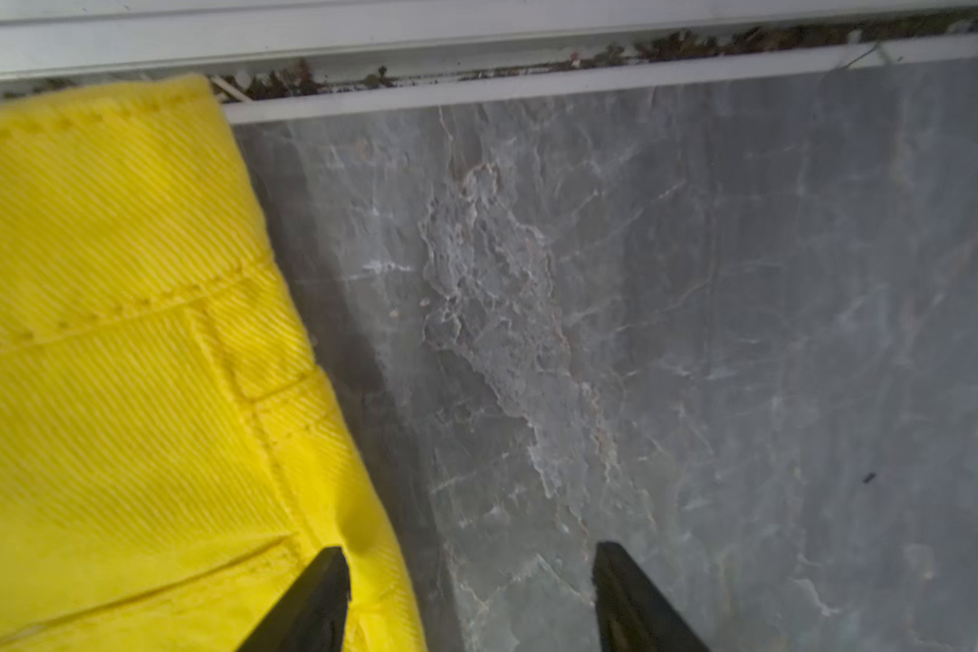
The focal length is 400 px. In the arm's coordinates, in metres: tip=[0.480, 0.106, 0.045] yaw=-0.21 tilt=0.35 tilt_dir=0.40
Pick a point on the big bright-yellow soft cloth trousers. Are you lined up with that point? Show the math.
Big bright-yellow soft cloth trousers: pixel (123, 470)
Going straight down, the gripper lands at: (432, 494)
Offset right in the image ~ -0.070 m
Offset up in the image ~ 0.026 m
Image right, in the arm's axes = (cos(yaw), sin(yaw)) = (cos(-0.21), sin(-0.21)) = (0.978, -0.208)
Image up, in the arm's axes = (-sin(yaw), cos(yaw)) = (0.208, 0.978)
Move = offset right * image right + offset up * image up = -0.070 * (0.978, -0.208) + 0.026 * (0.208, 0.978) = (-0.063, 0.040) m
New position = tip + move = (0.480, 0.106) + (-0.063, 0.040) = (0.417, 0.146) m
Distance to move = sqrt((-0.063)**2 + 0.040**2) = 0.075 m
Lined up (within 0.02 m)? 0.075 >= 0.02, so no
